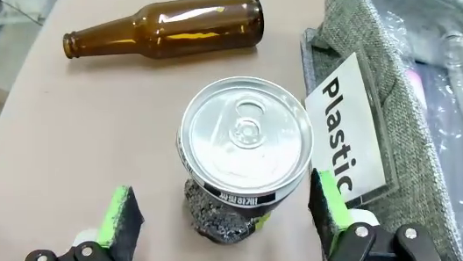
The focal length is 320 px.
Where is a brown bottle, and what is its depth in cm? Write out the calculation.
Position in the image: (181, 27)
Edges: (159, 2), (166, 57)
Apparent span = sqrt((166 - 159)**2 + (57 - 2)**2) = 55 px
Physical span ~ 5.3 cm
Depth = focal length * physical span / apparent span = 320 * 5.3 / 55 = 30.8 cm
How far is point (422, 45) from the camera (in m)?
0.314
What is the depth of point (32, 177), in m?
0.235
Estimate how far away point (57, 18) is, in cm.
34.9
